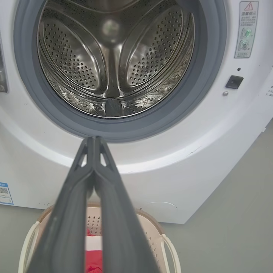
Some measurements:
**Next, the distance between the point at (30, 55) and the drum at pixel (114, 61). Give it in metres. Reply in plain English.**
approx 0.425 m

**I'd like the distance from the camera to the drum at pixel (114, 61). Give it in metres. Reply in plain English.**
The drum at pixel (114, 61) sits about 0.669 m away.

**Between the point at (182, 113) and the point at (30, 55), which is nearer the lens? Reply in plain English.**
The point at (30, 55) is nearer the lens.

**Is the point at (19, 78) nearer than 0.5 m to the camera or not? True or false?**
true

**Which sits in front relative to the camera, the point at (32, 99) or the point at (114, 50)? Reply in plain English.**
The point at (32, 99) is the nearer one.

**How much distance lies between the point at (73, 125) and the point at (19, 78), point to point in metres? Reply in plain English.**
Around 0.134 m, point to point.

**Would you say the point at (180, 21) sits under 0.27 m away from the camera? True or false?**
false

